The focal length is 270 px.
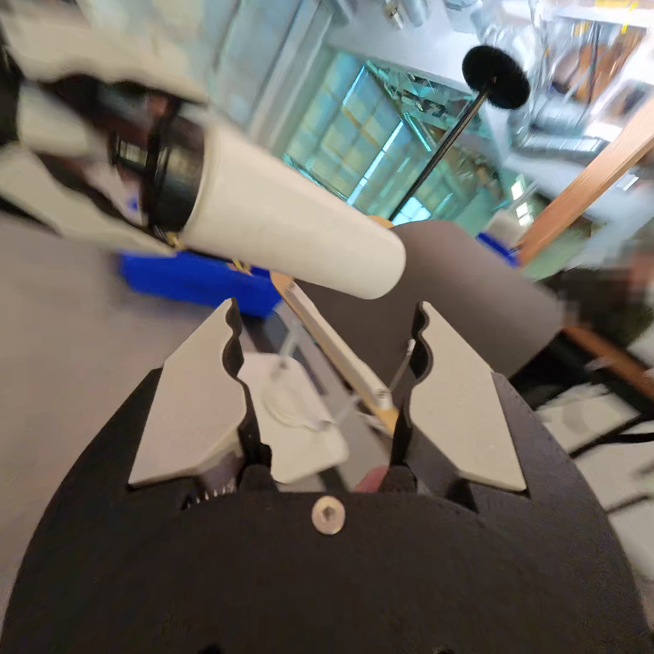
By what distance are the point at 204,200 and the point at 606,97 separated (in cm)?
341.3

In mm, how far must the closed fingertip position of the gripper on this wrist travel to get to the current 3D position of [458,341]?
73

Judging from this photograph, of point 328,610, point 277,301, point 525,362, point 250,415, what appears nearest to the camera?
point 328,610

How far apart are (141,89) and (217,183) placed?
58mm

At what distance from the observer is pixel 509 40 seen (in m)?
2.242

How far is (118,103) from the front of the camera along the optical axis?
0.481 feet

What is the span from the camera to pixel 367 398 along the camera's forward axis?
1.067ft

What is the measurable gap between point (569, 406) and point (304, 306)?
12.129 ft

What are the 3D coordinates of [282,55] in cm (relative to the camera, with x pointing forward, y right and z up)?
(413.2, -67.5, 409.6)

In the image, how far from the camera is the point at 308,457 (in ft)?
1.335

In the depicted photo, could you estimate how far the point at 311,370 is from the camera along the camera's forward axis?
1.925 ft

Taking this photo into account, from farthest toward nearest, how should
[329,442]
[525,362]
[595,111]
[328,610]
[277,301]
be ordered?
[595,111] > [277,301] > [329,442] > [525,362] > [328,610]

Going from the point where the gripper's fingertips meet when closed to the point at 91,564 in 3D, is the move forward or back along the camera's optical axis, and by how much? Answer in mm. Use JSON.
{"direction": "back", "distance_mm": 106}

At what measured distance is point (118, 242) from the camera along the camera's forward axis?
5.98 inches

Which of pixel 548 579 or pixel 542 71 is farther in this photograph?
pixel 542 71

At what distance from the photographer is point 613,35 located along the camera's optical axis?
227.6cm

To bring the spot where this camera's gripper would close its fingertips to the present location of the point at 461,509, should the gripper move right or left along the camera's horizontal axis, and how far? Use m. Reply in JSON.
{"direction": "right", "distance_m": 0.024}

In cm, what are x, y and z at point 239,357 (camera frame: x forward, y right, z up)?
(10.5, -3.3, -1.2)

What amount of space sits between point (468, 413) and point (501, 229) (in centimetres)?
165.5

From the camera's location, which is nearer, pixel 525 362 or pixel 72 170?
pixel 72 170

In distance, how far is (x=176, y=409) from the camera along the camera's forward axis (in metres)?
0.074

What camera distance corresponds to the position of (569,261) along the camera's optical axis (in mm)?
3101

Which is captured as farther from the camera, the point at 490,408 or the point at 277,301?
the point at 277,301

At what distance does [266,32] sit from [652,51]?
441.3cm

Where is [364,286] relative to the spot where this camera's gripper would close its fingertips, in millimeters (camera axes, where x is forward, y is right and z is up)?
(56, 28, 16)

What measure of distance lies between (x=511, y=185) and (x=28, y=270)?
5085 millimetres

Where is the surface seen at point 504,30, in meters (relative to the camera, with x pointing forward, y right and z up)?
(2.250, 1.460, 2.429)
